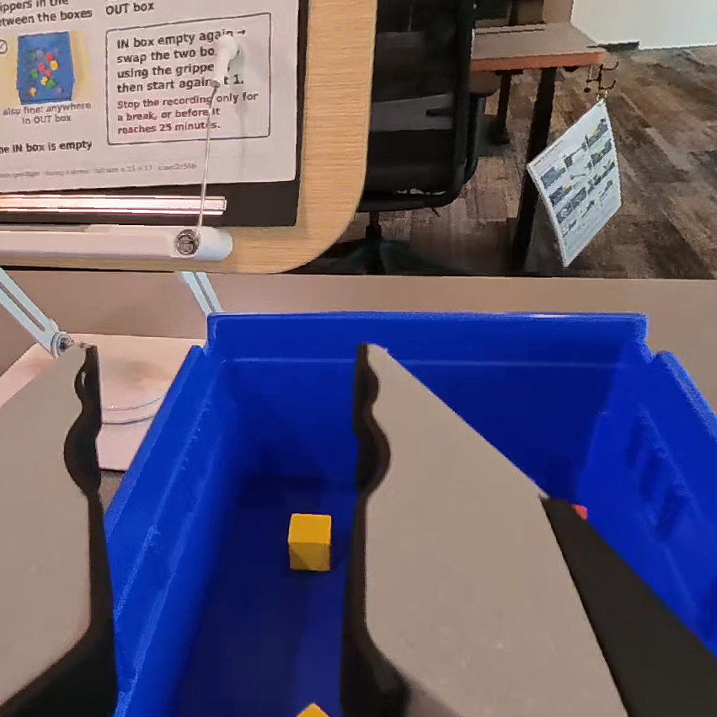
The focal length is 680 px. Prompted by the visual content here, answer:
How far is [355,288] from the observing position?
634 millimetres

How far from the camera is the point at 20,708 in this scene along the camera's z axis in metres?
0.057

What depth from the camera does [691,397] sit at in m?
0.290

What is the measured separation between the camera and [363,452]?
0.111m

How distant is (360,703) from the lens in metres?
0.074

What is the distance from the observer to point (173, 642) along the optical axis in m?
0.260

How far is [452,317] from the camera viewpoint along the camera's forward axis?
1.160 ft

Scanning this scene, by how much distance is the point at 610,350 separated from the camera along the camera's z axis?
35.6cm

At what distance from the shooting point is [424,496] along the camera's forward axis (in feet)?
0.310
